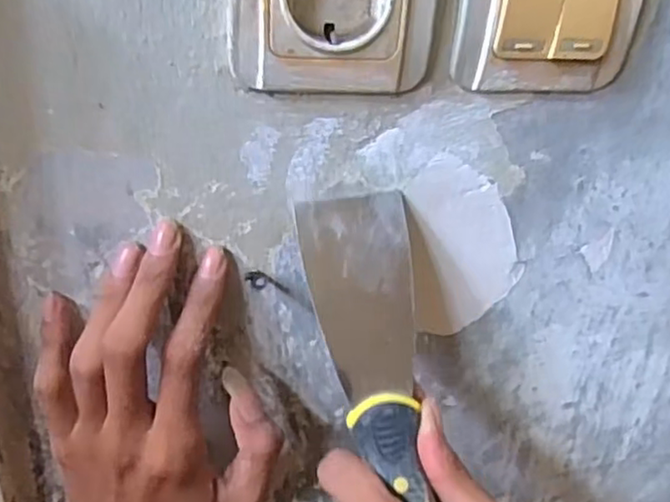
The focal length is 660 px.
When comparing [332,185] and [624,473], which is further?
[624,473]

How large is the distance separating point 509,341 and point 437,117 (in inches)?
5.56

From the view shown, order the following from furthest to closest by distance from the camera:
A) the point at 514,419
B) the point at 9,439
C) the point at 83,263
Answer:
the point at 514,419 → the point at 9,439 → the point at 83,263

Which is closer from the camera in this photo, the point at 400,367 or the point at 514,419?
the point at 400,367

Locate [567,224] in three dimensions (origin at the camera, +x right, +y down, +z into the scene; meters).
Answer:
(0.119, -0.013, 0.334)

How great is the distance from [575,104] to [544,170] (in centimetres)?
3.3

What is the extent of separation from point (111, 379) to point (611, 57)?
0.26 metres

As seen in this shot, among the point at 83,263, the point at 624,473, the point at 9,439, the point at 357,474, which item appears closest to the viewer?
the point at 357,474

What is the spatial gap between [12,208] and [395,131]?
16.4 cm

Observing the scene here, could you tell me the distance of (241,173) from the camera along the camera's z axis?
0.29 meters

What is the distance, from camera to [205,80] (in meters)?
0.27

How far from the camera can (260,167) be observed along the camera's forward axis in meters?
0.29

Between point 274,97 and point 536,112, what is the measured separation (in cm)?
11.9

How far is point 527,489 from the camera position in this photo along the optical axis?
425 mm

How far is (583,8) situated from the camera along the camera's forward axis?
265 mm

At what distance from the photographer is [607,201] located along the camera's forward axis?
33.2cm

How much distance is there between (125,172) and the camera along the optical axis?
0.920ft

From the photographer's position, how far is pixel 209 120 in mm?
274

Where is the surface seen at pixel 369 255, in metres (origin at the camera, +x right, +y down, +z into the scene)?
(0.016, 0.002, 0.296)

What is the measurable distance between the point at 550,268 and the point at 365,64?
0.503 feet

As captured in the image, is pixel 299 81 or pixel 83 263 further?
pixel 83 263

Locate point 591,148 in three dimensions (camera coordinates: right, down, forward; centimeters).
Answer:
(12.4, -4.9, 31.4)

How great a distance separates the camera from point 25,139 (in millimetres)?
268
